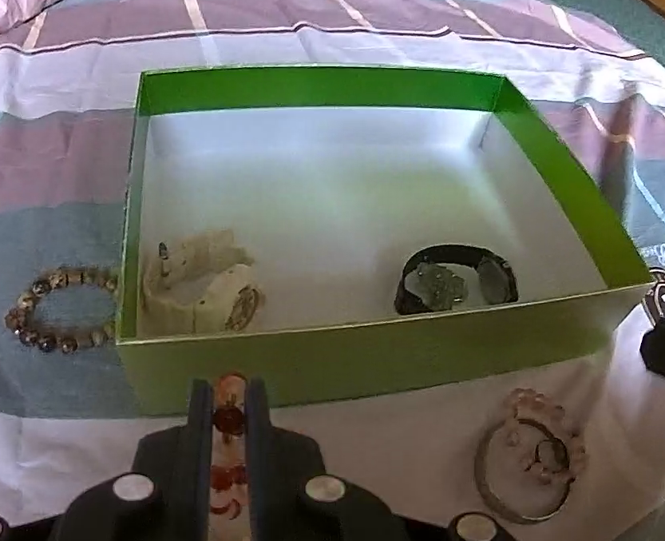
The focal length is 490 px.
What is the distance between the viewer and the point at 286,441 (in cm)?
9.6

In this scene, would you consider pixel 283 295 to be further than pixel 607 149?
No

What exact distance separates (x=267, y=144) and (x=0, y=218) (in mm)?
204

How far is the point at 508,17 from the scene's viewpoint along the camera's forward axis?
68.3 cm

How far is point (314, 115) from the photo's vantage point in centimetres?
34.6

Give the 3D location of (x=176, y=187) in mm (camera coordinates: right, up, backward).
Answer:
(-107, 58, -324)

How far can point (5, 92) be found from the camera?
0.379 meters

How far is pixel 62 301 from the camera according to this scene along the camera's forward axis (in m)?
0.254

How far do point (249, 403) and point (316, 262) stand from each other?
0.195 meters

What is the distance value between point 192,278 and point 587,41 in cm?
79.1

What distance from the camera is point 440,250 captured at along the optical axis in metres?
0.295

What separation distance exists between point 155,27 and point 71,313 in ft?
1.320

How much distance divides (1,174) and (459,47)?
1.721 ft

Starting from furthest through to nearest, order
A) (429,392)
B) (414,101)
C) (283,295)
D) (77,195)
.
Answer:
(414,101), (77,195), (283,295), (429,392)

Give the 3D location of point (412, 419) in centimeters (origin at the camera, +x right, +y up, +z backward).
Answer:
(4.4, -7.6, -24.6)

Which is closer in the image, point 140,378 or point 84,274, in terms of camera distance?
point 140,378

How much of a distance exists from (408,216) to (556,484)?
201mm

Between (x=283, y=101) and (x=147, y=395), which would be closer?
(x=147, y=395)

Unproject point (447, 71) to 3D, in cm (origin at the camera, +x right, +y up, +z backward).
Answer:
(9.2, 14.7, -34.3)

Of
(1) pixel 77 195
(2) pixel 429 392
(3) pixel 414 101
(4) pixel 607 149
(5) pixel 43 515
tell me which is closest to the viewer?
(5) pixel 43 515

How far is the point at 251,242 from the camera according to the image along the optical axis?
0.304 metres

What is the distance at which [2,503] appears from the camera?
17.5cm

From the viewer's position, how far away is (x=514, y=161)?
0.364 metres
